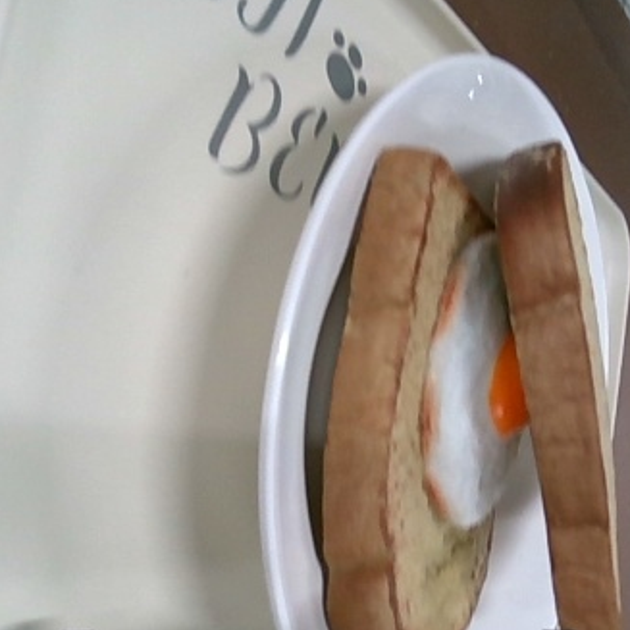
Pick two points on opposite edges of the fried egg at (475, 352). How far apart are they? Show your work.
True size: about 8.8 cm
Edge pixels: (475, 239), (475, 525)
Apparent size = 525 - 239 = 286 px
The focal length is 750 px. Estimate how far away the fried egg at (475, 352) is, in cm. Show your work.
Depth = focal length * true size / apparent size = 750 * 8.8 / 286 = 23.1 cm
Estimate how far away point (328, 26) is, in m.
0.214
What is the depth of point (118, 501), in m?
0.167
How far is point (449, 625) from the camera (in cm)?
22.6
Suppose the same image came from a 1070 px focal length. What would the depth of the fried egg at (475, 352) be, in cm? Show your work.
Depth = focal length * true size / apparent size = 1070 * 8.8 / 286 = 32.9 cm
